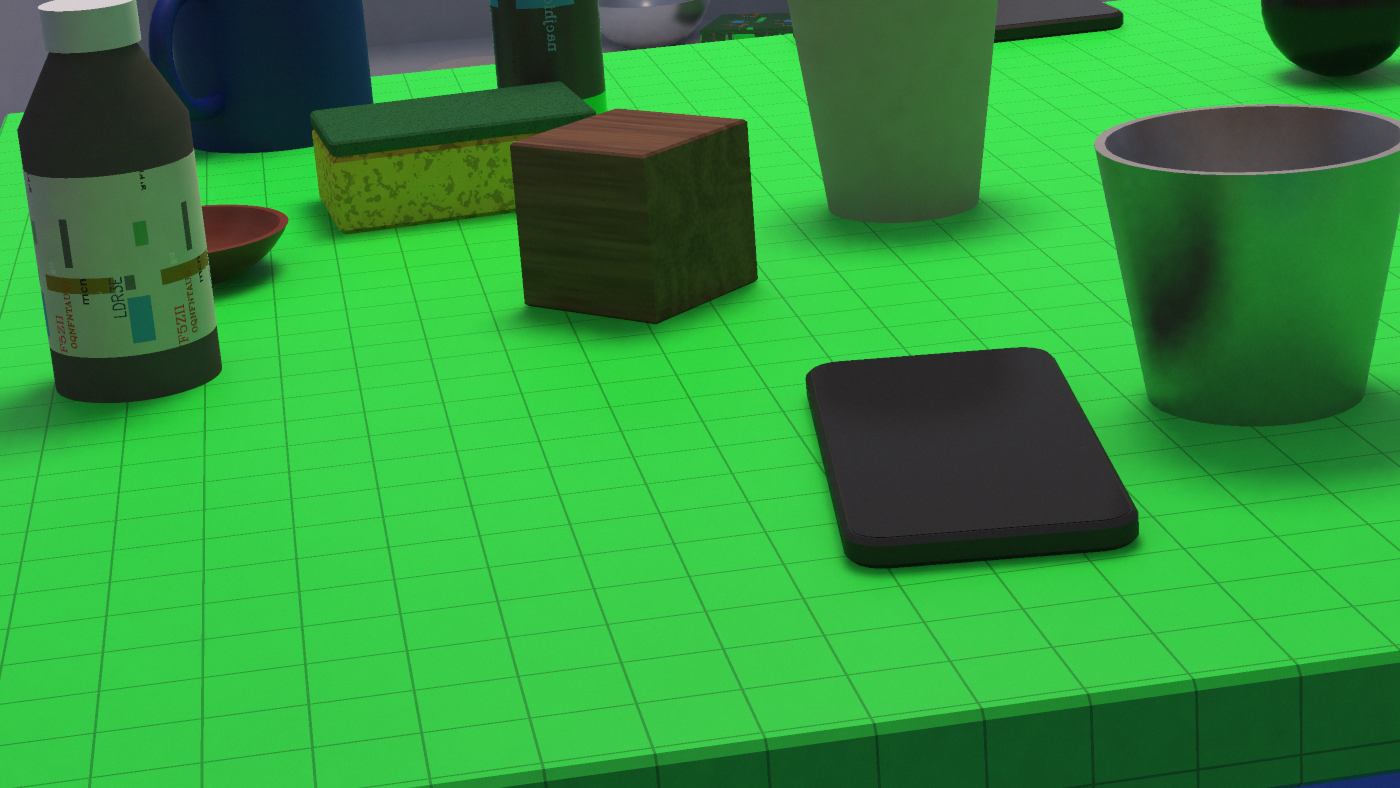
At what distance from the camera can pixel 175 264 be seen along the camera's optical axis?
0.858 meters

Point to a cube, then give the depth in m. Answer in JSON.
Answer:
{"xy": [635, 214], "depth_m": 0.894}

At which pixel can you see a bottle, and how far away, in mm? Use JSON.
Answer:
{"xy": [115, 213], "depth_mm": 844}

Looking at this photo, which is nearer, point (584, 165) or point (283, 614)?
point (283, 614)

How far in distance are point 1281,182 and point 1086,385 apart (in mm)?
105

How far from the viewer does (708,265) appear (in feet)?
3.021

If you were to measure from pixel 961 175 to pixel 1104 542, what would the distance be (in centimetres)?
35.0

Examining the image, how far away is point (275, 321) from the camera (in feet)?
3.086

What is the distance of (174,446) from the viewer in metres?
0.816

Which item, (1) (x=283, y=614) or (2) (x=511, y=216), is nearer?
(1) (x=283, y=614)

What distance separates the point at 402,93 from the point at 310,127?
11.2cm

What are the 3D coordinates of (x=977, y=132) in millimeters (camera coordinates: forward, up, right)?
(1010, 96, 102)

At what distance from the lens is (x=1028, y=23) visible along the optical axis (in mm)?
1328

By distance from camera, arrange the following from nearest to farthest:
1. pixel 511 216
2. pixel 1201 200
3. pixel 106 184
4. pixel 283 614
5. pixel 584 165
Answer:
pixel 283 614
pixel 1201 200
pixel 106 184
pixel 584 165
pixel 511 216

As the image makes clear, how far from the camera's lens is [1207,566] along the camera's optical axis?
66.7 cm

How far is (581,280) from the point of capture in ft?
3.008

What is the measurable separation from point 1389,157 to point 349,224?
17.55 inches

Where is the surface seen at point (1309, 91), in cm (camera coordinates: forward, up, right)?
(117.3, 13.0, 26.1)

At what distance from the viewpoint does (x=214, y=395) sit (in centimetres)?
86.3
